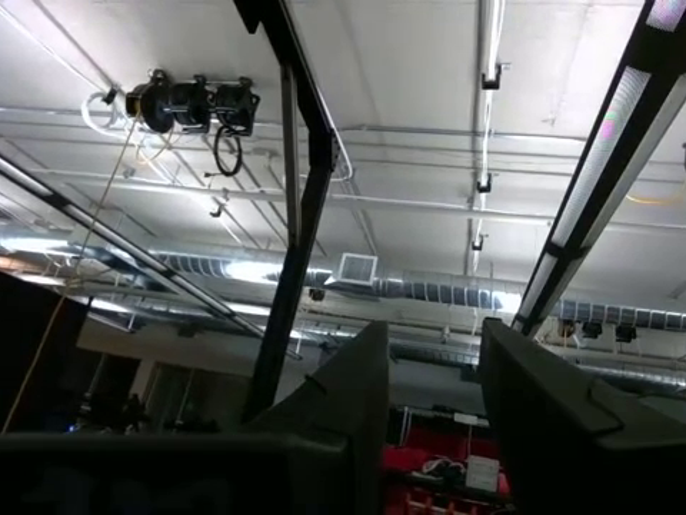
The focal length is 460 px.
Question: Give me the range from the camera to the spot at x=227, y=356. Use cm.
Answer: 575 cm

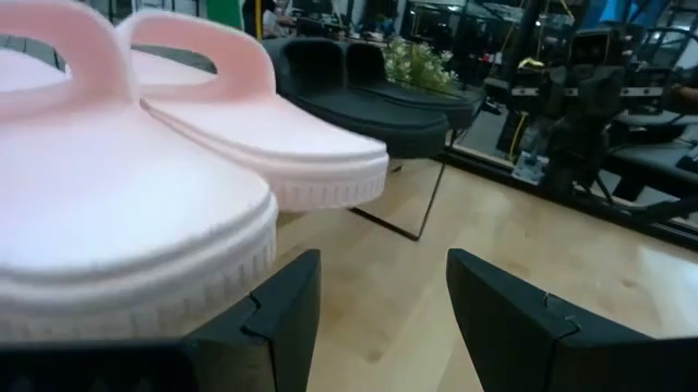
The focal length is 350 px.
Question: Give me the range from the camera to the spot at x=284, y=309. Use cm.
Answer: 7 cm

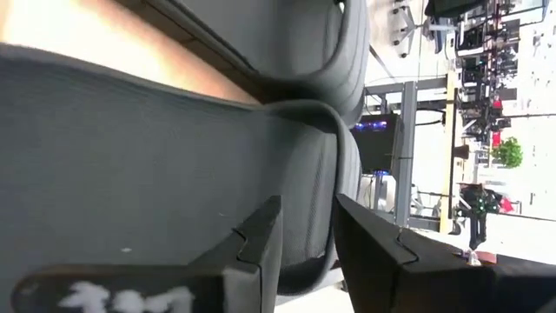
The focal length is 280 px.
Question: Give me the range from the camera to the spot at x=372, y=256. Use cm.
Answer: 7 cm

